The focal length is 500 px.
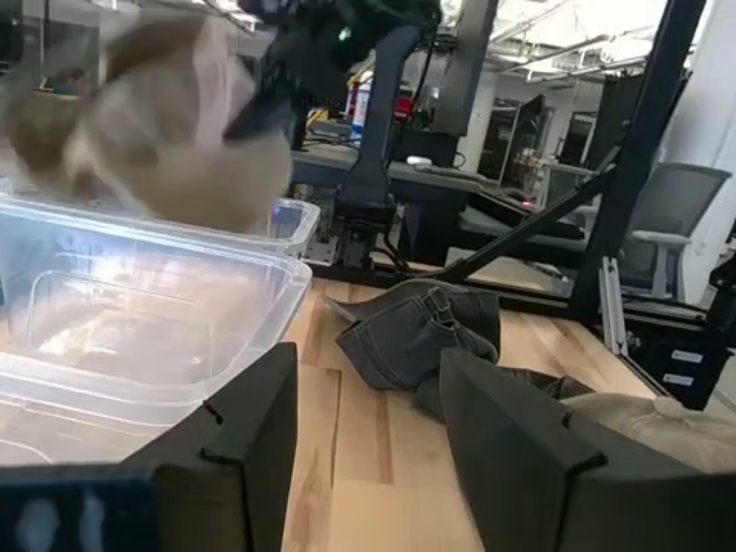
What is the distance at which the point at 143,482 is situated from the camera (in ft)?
0.111

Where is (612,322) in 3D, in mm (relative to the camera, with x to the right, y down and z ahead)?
(273, 53, 577)

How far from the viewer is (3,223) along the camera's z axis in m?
0.334

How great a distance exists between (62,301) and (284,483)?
1.127 feet

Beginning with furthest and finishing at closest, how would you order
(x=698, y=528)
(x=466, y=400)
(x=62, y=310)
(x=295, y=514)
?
1. (x=62, y=310)
2. (x=295, y=514)
3. (x=466, y=400)
4. (x=698, y=528)

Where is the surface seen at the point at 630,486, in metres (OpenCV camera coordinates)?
(0.027, 0.022, 0.053)

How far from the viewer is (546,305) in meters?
0.623

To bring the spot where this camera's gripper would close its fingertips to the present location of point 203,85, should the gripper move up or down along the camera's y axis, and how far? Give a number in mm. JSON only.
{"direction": "up", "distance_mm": 164}

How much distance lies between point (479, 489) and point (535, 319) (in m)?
0.544

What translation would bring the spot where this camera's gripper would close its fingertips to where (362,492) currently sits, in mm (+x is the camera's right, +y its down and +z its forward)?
(-5, 111, 188)

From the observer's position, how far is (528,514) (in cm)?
7.2

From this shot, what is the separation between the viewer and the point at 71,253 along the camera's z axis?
0.338 meters

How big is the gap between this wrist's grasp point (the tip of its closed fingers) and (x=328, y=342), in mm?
342

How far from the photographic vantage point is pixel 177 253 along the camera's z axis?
0.329m

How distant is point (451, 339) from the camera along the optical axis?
391 millimetres

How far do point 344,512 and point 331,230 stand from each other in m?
0.405

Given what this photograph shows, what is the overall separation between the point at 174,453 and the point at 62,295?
35.9 cm

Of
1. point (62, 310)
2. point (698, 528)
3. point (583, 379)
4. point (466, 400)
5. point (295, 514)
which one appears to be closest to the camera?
point (698, 528)

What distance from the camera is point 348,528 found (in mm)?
273

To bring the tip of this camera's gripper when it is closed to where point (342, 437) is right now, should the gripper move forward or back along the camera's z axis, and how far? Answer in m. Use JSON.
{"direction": "forward", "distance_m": 0.228}

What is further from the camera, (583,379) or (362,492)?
(583,379)

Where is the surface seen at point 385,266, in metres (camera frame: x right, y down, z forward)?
(0.021, -0.013, 0.645)

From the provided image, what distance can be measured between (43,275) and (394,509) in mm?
295

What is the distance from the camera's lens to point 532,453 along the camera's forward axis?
7.0 centimetres

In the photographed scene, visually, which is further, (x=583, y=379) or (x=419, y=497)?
(x=583, y=379)

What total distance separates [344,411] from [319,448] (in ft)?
0.145
